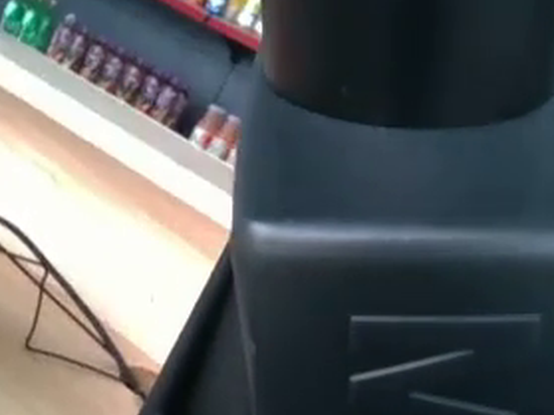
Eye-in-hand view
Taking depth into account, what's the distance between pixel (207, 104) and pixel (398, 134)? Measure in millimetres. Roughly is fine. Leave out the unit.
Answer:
2365
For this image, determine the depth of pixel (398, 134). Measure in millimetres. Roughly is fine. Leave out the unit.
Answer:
66
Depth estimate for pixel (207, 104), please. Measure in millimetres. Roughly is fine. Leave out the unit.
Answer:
2389
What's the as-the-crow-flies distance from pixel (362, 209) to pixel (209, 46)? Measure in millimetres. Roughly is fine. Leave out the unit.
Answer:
2415
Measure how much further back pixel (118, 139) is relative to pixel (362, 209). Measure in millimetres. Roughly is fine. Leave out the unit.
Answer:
403
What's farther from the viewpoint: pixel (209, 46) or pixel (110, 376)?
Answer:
pixel (209, 46)
